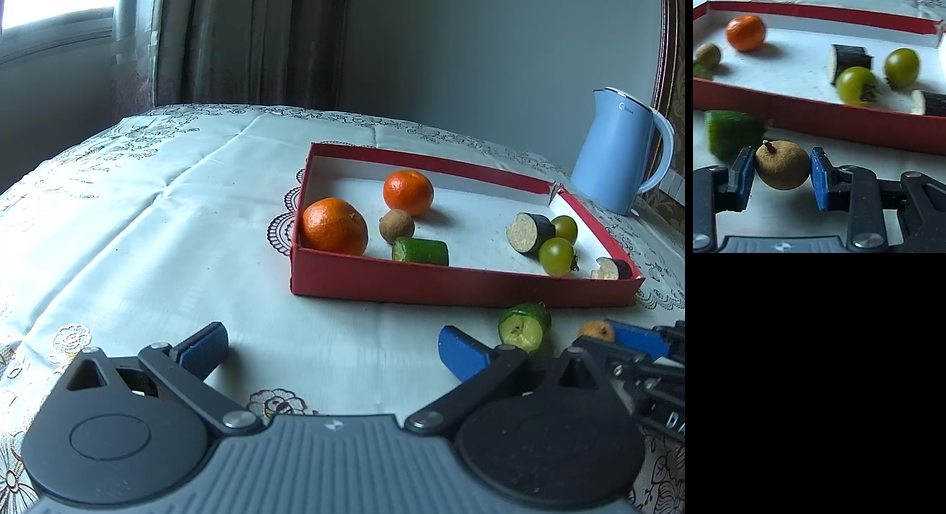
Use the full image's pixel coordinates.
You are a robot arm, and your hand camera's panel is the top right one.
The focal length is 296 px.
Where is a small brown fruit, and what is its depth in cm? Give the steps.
Position in the image: (782, 165)
Edge pixels: (782, 140), (782, 190)
Size in the image = 190 - 140 = 50 px
Real size: about 2.3 cm
Depth = focal length * real size / size in the image = 296 * 2.3 / 50 = 13.6 cm
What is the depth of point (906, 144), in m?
0.19
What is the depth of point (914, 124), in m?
0.17
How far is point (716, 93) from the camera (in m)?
0.21
